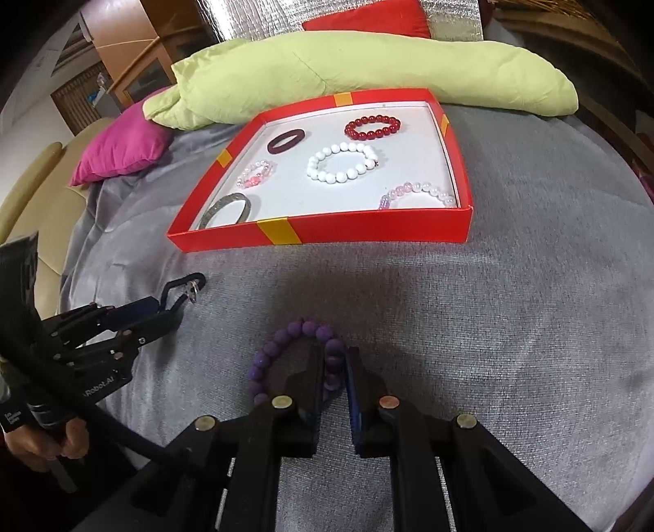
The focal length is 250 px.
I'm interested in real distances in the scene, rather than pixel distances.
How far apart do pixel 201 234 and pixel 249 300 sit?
0.268 feet

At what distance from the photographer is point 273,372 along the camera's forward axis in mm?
141

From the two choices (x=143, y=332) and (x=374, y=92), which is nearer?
(x=143, y=332)

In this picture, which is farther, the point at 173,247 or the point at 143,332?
the point at 173,247

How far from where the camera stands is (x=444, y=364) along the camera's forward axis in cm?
11.8

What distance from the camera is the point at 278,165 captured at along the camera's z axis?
25.4 cm

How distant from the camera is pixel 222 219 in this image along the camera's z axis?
23.3 centimetres

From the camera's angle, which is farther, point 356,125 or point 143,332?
point 356,125

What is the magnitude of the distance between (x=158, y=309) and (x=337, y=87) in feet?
1.212

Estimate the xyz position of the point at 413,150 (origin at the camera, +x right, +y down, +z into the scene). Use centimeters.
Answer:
(7.9, -13.3, 20.8)

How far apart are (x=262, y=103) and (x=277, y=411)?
1.498ft

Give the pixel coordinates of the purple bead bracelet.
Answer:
(286, 347)

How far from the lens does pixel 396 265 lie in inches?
6.08

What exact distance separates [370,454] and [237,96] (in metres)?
0.500

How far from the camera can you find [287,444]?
0.065 m

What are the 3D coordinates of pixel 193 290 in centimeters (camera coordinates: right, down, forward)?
(-11.8, 0.2, 19.1)

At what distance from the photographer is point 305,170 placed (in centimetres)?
23.3

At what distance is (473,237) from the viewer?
151 mm
